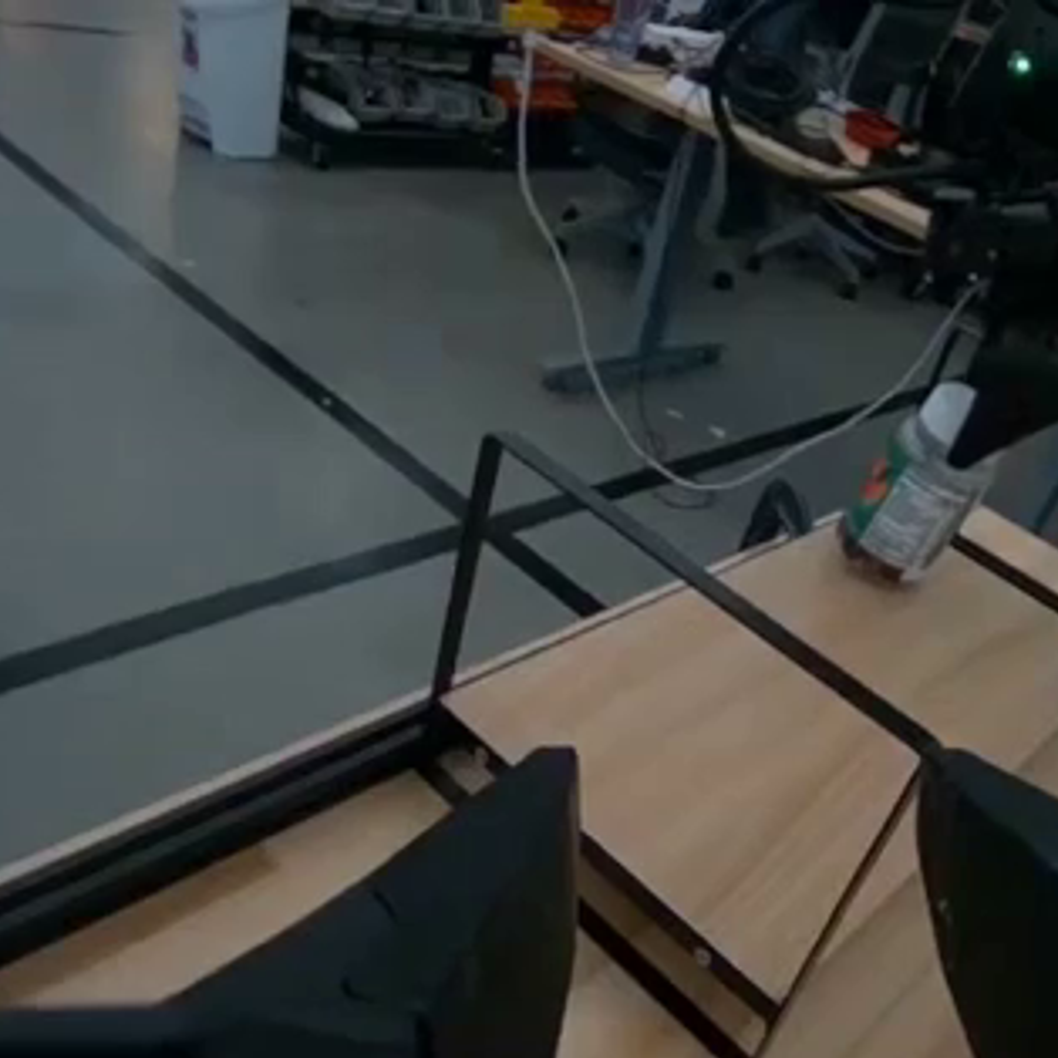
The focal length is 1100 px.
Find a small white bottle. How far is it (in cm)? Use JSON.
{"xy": [901, 523], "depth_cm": 64.2}
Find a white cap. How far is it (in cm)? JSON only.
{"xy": [945, 409], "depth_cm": 62.1}
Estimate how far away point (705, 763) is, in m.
0.498
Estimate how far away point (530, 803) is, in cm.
9.0
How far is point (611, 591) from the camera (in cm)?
238.1
